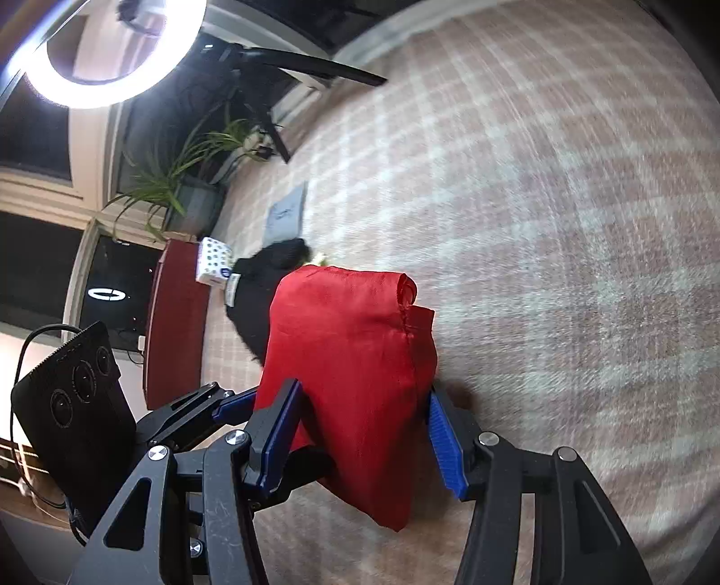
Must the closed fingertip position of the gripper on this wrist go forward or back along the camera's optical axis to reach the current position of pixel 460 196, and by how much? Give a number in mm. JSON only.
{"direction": "forward", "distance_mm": 26}

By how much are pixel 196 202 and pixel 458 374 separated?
0.589 m

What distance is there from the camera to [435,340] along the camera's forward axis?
6.04 inches

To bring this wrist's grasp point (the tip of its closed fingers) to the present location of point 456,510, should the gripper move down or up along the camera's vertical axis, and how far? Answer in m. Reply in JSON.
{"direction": "down", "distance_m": 0.075}

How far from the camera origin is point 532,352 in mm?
116

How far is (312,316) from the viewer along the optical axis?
4.93 inches

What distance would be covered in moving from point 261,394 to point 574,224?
186 millimetres

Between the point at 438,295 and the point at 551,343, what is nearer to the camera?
the point at 551,343

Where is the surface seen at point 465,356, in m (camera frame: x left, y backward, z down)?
(-0.055, -0.140, 0.023)

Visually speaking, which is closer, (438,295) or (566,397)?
(566,397)

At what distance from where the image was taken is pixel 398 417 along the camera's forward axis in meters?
0.104

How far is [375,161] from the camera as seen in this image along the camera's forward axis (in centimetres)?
21.4

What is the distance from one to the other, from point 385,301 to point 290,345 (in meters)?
0.051

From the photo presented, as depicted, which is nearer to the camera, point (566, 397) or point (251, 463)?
point (251, 463)

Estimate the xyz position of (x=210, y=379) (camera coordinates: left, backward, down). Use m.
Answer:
(0.245, -0.394, 0.108)

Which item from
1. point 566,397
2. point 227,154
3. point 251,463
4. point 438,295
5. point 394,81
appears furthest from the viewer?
point 227,154

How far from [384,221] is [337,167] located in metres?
0.104

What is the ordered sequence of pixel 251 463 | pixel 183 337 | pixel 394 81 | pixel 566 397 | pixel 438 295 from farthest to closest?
1. pixel 183 337
2. pixel 394 81
3. pixel 438 295
4. pixel 566 397
5. pixel 251 463

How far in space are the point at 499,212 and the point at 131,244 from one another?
1.017 metres

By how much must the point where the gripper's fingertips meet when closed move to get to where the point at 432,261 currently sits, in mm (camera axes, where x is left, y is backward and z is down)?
(-42, -35, -68)

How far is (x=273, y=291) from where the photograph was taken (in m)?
0.255

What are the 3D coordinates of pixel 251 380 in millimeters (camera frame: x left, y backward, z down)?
(125, -293, 76)

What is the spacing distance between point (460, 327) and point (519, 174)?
9.8cm

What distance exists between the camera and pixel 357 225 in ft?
0.704

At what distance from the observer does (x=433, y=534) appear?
12.5cm

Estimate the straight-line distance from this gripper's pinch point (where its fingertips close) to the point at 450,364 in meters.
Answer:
0.051

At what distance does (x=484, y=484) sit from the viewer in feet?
0.199
